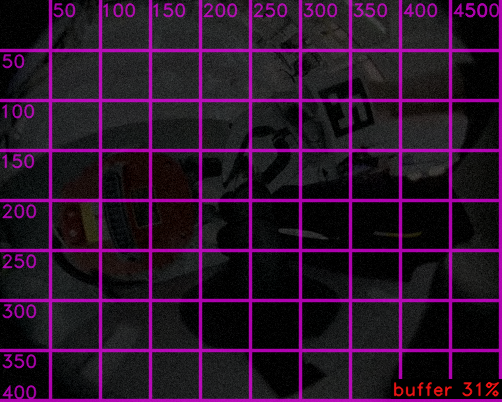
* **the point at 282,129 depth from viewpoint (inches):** 5.0
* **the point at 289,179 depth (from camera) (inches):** 6.0
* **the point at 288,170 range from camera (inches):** 5.7
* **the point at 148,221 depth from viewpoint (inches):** 5.5
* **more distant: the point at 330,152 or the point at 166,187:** point at 166,187
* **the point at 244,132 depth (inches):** 4.7
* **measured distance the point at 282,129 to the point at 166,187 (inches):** 7.3
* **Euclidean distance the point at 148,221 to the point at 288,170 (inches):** 8.4
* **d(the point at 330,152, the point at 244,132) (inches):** 4.0
